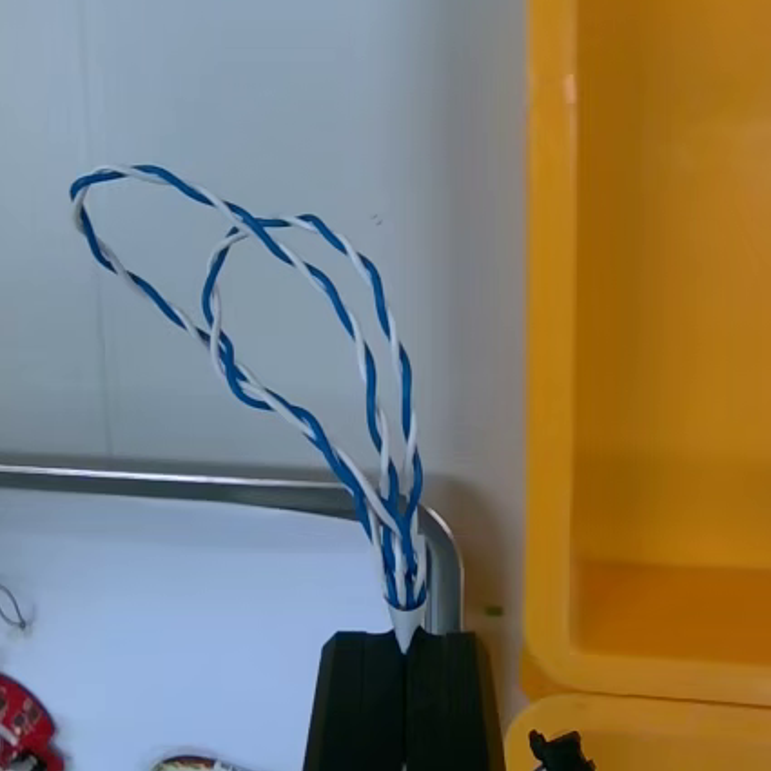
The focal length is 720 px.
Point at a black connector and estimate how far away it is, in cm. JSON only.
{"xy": [565, 761], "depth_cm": 25.0}
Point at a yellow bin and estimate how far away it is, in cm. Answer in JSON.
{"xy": [695, 316], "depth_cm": 30.6}
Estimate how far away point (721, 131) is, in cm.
29.5
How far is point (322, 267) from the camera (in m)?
0.330
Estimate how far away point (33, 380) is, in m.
0.359
